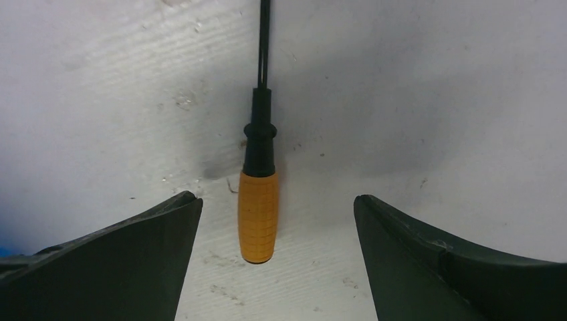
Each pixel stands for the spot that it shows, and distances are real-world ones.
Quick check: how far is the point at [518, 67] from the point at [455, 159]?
~53 millimeters

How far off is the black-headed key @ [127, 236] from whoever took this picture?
not in this picture

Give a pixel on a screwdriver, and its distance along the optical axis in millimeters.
[258, 214], 148 millimeters

